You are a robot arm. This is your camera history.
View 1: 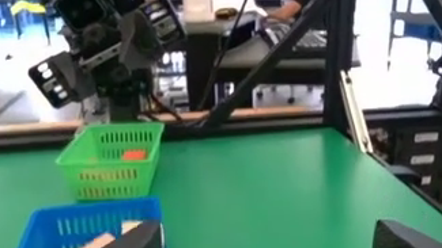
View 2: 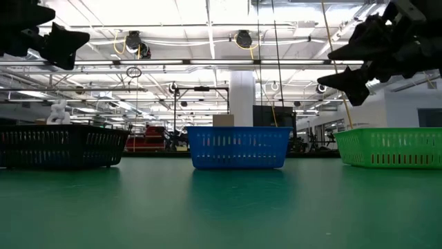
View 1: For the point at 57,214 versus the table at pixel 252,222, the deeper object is the table at pixel 252,222.
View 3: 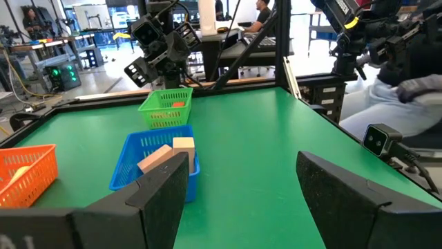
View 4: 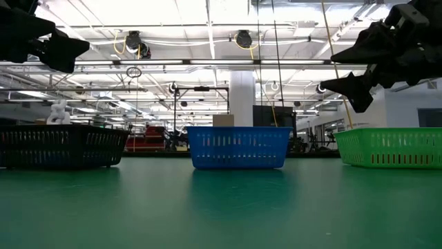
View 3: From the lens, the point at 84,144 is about 0.489 m away.
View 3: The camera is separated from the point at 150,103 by 0.579 m.
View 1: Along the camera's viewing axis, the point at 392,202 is 0.498 m out.
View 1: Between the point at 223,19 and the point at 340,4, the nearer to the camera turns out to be the point at 340,4.
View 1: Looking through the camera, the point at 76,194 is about 0.527 m away.
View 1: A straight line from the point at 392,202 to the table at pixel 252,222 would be 0.167 m long.
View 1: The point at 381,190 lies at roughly 0.529 m from the camera.
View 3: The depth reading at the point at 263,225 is 0.273 m.
